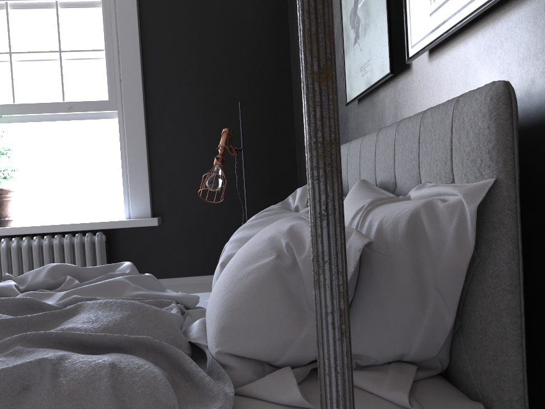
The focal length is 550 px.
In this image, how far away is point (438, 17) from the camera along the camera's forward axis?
1.72 m

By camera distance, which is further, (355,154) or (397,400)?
(355,154)

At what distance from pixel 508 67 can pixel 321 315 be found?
3.80 feet

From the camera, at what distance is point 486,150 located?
1.24 metres

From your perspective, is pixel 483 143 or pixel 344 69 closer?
pixel 483 143

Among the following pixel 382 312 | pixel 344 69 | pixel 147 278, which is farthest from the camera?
pixel 344 69

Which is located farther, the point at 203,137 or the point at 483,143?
the point at 203,137

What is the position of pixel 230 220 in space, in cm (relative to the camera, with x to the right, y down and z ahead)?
(-40, 16, 524)

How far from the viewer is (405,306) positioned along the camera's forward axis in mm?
1357

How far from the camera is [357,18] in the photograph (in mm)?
2660

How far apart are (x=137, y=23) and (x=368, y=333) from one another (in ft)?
14.3

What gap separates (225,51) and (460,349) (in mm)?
4327

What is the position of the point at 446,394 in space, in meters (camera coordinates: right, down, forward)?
(0.41, 0.45, 1.29)

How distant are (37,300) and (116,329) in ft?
1.67

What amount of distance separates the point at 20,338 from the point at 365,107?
75.0 inches

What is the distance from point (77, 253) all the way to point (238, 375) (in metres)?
3.72

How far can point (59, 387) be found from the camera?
1.24 m

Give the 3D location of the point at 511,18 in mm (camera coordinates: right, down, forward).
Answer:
(607, -470, 1391)

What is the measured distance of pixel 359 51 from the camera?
8.70 ft

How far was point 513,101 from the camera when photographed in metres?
1.19

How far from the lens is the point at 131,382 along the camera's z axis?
4.13 feet

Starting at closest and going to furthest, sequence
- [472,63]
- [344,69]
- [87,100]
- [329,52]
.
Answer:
[329,52] → [472,63] → [344,69] → [87,100]

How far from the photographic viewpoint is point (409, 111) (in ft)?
7.10
